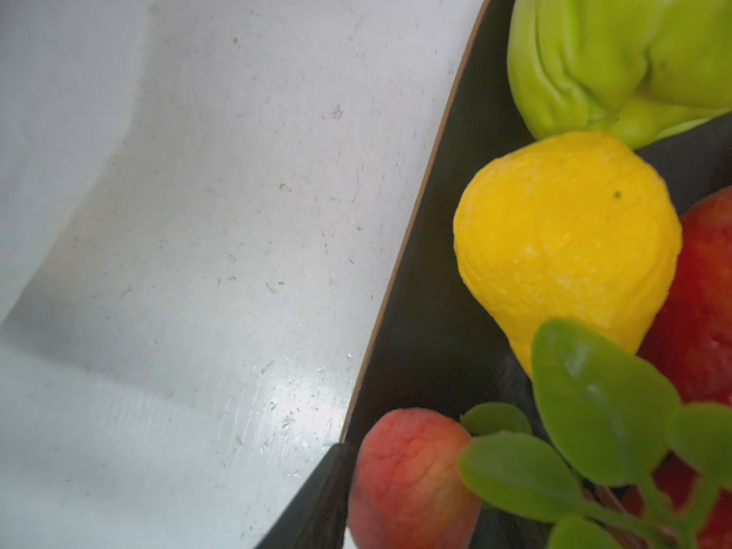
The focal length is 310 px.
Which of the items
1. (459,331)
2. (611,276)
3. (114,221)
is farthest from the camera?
(114,221)

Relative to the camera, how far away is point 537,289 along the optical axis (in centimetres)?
7.5

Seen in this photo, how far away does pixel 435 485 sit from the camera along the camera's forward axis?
78 millimetres

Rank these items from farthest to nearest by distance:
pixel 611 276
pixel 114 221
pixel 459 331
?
1. pixel 114 221
2. pixel 459 331
3. pixel 611 276

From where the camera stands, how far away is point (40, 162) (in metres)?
0.159

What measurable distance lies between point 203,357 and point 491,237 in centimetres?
12.8

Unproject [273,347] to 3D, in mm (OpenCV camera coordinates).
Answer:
(-39, 30, 136)

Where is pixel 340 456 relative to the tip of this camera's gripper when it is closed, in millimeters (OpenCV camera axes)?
(-20, -5, -7)

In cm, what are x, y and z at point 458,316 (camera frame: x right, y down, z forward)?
(3.8, 1.6, 12.0)

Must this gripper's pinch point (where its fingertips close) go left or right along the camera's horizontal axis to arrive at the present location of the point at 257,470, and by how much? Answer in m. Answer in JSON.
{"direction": "left", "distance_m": 0.059}

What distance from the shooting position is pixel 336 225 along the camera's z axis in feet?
0.441

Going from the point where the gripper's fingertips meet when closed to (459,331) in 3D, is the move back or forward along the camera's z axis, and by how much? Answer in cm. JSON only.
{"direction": "forward", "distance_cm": 2.6}

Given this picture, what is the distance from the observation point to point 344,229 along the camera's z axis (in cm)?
13.4

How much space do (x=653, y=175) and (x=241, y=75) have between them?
0.160m

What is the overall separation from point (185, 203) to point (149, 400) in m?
0.083

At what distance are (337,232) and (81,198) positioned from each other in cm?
12.2

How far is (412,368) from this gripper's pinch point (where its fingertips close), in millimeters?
34

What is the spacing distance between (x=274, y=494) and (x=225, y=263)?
0.094 m

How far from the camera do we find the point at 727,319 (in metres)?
0.065

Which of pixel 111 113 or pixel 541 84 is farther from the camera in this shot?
pixel 111 113

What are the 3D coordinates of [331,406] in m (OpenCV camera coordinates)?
(-0.014, 0.052, 0.130)

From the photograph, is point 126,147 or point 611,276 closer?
point 611,276

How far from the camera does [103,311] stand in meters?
0.150

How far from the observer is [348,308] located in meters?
0.131

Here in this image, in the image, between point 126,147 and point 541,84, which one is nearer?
point 541,84

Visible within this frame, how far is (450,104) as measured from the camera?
0.126 meters

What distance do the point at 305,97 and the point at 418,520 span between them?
151 mm
